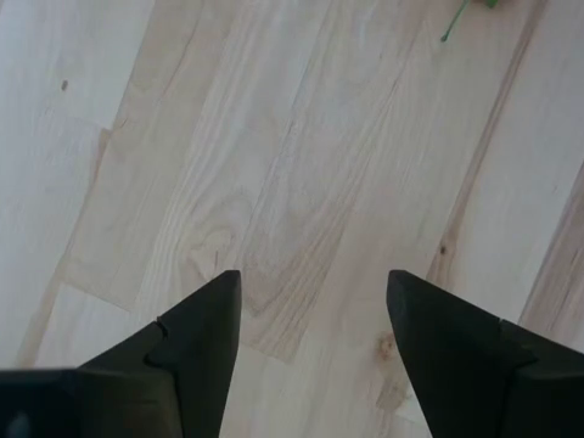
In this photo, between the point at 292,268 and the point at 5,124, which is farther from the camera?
the point at 5,124

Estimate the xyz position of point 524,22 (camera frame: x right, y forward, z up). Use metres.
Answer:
(0.112, 0.191, 0.094)

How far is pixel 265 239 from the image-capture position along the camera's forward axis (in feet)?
0.68

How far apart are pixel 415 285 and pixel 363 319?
111mm

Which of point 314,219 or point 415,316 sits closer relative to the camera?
point 415,316

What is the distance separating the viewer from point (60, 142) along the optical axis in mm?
223

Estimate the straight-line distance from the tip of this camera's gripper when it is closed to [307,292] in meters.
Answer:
0.10

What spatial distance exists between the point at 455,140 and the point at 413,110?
0.084 ft

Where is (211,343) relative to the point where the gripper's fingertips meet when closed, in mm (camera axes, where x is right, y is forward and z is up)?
(-23, -35, -4)

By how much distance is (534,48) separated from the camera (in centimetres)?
19.1

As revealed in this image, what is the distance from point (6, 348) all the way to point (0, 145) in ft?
0.40

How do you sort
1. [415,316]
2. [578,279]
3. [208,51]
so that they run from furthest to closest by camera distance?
1. [208,51]
2. [578,279]
3. [415,316]

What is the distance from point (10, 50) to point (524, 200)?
29.5cm

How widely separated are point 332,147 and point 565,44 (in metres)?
0.12

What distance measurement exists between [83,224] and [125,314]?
57mm

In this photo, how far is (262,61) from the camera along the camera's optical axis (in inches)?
8.17

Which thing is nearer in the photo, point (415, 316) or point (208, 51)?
point (415, 316)

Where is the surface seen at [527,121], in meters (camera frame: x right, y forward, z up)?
(0.113, 0.191, 0.047)

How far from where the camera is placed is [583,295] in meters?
0.19

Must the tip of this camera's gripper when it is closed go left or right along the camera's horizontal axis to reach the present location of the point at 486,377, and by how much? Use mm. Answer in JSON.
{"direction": "right", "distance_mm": 25}

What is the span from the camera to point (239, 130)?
0.21 metres

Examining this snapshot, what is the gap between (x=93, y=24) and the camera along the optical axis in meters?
0.22

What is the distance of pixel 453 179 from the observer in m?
0.20

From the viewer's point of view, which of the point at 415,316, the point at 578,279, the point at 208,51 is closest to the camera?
the point at 415,316

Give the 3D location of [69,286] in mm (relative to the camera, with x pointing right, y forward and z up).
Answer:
(-128, 222, -39)

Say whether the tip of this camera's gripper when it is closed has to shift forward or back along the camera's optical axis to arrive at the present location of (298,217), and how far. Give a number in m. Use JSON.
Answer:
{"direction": "forward", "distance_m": 0.095}

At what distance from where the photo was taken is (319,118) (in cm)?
20.4
